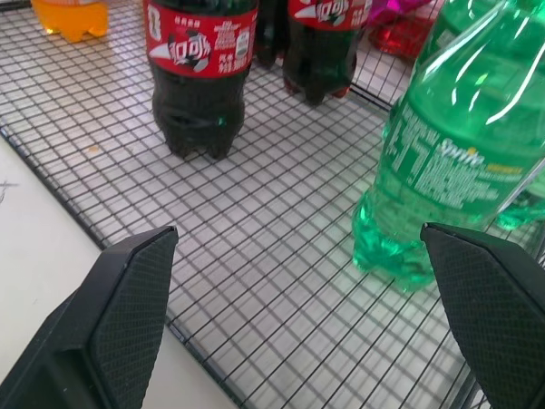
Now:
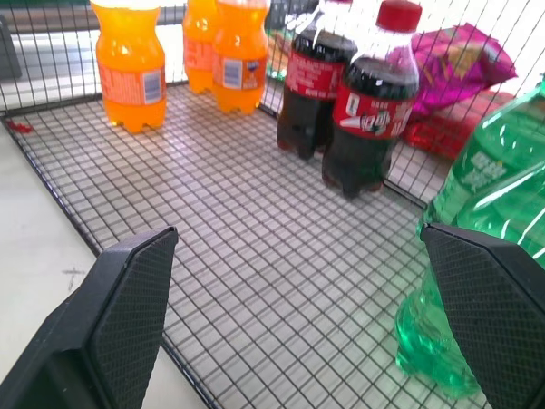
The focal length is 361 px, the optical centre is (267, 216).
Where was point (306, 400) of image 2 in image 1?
[258, 299]
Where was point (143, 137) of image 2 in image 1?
[85, 47]
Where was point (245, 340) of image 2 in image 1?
[194, 246]
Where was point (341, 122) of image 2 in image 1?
[296, 14]
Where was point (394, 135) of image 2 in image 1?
[356, 25]
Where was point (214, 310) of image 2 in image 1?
[161, 218]
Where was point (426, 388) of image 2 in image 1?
[384, 284]
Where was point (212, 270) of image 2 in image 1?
[160, 179]
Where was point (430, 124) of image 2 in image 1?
[403, 26]
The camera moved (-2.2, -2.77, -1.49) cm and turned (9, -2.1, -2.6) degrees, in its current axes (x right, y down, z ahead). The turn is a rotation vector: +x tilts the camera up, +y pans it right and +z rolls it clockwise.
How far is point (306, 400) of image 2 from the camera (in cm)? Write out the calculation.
Match in image 1: (258, 299)
Lens distortion: small
Corrected for the turn = (258, 299) rotated by (-9, 2.1, 2.6) degrees = (266, 361)
Parallax in x = 266 − 306 = -40 px
Pixels from centre = 266 − 267 = -1 px
Depth = (focal length × move right − pixels from centre × move ahead) ÷ parallax = (361 × (-2.2) − (-1) × (-1.49)) ÷ (-40) = (-794.2 − 1.49) ÷ (-40) = -795.69 ÷ (-40) = 19.9 cm
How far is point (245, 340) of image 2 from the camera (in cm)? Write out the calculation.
Match in image 1: (194, 246)
Lens distortion: small
Corrected for the turn = (194, 246) rotated by (-9, 2.1, 2.6) degrees = (203, 301)
Parallax in x = 203 − 245 = -42 px
Pixels from centre = 203 − 267 = -64 px
Depth = (focal length × move right − pixels from centre × move ahead) ÷ parallax = (361 × (-2.2) − (-64) × (-1.49)) ÷ (-42) = (-794.2 − 95.36) ÷ (-42) = -889.56 ÷ (-42) = 21.2 cm
